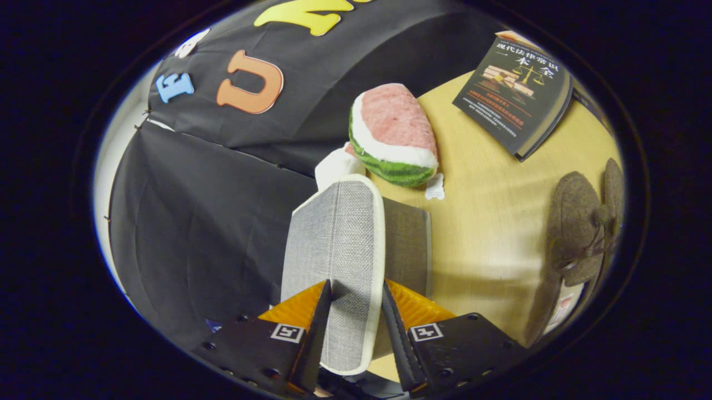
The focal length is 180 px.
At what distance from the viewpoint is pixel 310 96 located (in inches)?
19.91

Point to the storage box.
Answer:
[409, 244]

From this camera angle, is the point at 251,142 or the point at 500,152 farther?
the point at 251,142

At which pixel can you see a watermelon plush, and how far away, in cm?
(395, 136), 25.2 cm

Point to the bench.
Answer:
[489,222]

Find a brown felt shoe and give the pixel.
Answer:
(575, 233)

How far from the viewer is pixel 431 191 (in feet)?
0.978

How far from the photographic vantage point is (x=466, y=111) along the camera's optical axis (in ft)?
0.748

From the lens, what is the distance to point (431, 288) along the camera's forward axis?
0.235 metres

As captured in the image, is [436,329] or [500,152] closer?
[436,329]

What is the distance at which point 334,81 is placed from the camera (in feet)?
1.450

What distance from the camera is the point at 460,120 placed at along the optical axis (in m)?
0.282

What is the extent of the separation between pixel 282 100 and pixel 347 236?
660 mm

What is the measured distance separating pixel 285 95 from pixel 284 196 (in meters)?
0.629

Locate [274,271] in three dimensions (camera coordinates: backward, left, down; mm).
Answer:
(-955, 545, 493)

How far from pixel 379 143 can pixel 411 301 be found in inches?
9.61

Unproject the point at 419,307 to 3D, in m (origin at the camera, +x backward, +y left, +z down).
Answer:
(-0.091, -0.037, 0.076)

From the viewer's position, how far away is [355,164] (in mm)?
401

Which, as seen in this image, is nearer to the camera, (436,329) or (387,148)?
(436,329)

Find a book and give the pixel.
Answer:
[514,94]

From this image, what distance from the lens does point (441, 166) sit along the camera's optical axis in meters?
0.298

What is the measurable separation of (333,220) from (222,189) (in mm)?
943
